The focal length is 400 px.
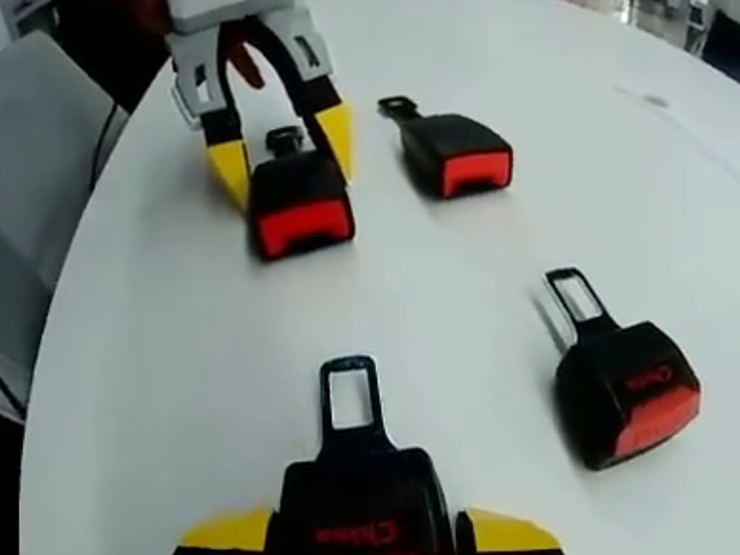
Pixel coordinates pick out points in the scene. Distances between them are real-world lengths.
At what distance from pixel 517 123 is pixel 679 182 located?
14.4 centimetres

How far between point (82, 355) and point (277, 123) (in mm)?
247

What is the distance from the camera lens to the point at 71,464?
13.3 cm

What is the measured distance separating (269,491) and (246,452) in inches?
0.72

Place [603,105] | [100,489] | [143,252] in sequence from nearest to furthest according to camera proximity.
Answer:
[100,489], [143,252], [603,105]

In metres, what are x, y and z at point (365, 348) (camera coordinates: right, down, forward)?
(-0.002, 0.029, 0.166)

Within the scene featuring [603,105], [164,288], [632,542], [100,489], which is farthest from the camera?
[603,105]

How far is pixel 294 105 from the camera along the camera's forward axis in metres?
0.237

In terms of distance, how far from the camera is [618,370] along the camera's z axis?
118 mm

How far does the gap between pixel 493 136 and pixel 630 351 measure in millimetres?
148

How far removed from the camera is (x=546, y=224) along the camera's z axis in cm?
21.2

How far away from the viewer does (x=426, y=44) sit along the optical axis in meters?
0.493

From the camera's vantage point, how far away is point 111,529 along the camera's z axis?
0.114 meters

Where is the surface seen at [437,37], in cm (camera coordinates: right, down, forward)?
(10.4, -36.8, 52.8)

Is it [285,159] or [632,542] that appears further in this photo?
[285,159]

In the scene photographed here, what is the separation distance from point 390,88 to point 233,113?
0.200 m

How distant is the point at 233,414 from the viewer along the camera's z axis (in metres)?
0.148

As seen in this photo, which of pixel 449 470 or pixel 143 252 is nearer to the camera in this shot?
pixel 449 470

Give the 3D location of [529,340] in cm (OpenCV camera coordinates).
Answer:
(6.8, 2.5, 16.1)

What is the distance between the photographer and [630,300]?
0.563ft

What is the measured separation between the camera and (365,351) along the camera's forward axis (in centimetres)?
16.4

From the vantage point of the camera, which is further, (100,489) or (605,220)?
(605,220)

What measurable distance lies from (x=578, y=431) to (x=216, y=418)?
143 mm
